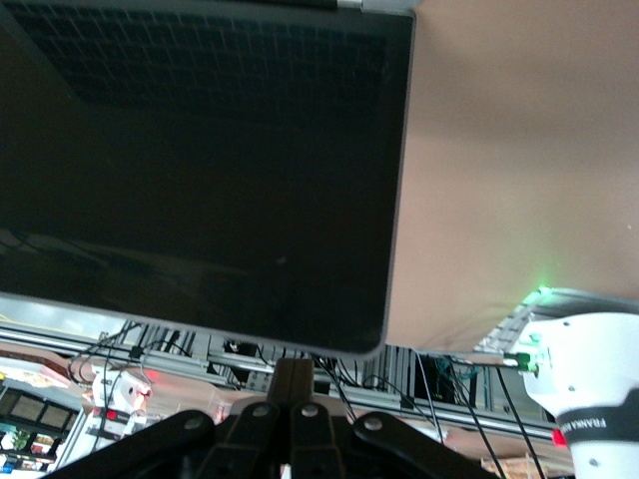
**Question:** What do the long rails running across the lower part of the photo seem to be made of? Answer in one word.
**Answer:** Metal

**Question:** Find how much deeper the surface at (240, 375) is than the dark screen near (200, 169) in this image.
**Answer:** 112.3 cm

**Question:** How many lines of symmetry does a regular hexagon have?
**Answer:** A regular hexagon has six lines of symmetry.

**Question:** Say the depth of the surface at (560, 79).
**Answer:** 24.9 cm

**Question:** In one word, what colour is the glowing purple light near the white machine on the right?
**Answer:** Green

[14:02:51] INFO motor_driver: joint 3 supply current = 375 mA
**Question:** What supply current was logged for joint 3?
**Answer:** 375 mA

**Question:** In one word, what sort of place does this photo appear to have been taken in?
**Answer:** Lab

